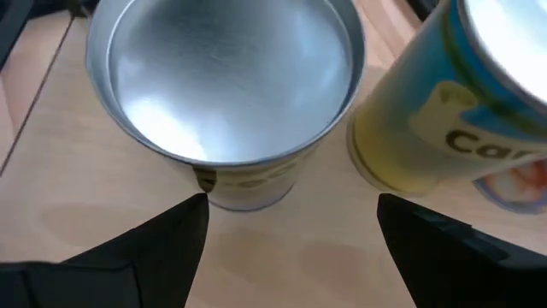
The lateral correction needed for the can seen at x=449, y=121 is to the right.
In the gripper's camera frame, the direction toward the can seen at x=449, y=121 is up.
